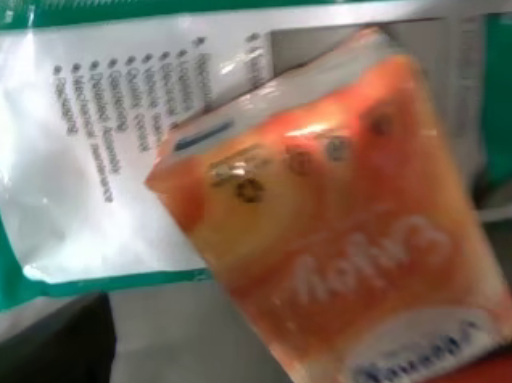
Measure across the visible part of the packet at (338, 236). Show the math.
True size ≈ 4.8 cm
Edge pixels: (230, 293), (457, 175)
Size in pixels = √((457 − 230)² + (293 − 175)²) = 256 px
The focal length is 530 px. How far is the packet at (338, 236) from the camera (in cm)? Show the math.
Depth = focal length × true size / size in pixels = 530 × 4.8 / 256 = 9.9 cm
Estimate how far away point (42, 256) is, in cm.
12.2
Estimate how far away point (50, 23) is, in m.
0.103
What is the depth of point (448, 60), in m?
0.119
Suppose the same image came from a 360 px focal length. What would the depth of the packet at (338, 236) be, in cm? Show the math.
Depth = focal length × true size / size in pixels = 360 × 4.8 / 256 = 6.8 cm
